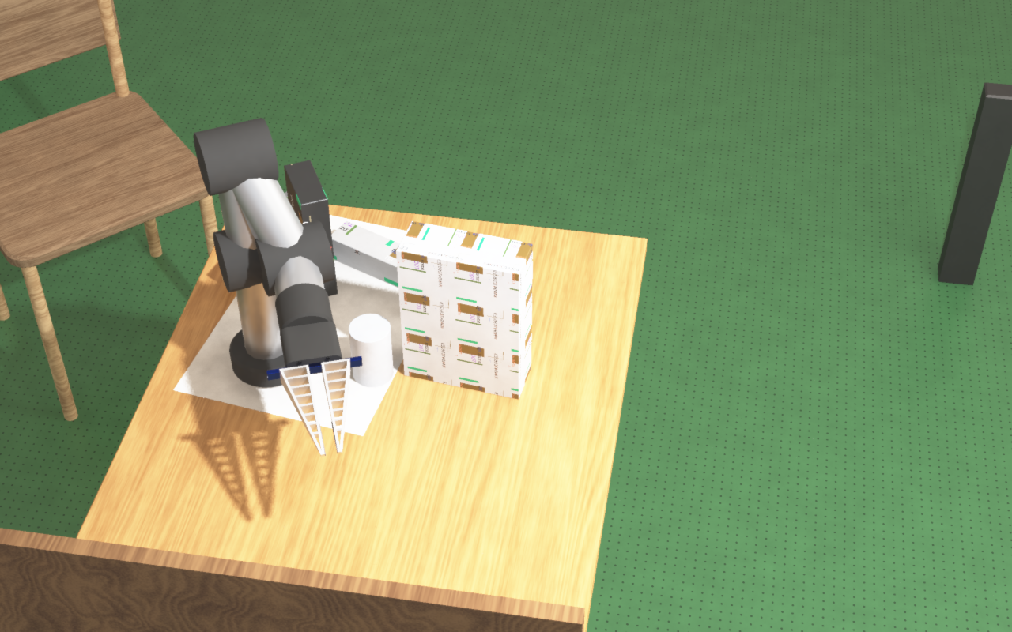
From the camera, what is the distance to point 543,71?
165.75 inches

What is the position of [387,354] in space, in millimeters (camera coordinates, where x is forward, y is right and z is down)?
(2070, -160, 52)

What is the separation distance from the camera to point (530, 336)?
6.813 ft

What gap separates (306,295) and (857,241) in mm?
2098

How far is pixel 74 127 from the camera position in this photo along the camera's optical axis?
128.05 inches

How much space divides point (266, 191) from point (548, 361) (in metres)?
0.473

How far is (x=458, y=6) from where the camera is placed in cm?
445.2

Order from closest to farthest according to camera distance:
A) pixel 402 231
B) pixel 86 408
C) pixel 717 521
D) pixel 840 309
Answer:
pixel 402 231, pixel 717 521, pixel 86 408, pixel 840 309

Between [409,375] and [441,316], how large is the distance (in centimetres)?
13.5

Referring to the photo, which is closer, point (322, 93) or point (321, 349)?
point (321, 349)

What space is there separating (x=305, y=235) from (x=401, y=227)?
16.07 inches

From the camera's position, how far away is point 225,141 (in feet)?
6.164

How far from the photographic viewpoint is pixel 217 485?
1971mm

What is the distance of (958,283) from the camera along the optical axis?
3.565 metres

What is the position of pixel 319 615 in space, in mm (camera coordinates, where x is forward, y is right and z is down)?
(1605, -194, 313)

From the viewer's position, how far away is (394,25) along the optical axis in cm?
438.0

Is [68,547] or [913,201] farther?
[913,201]
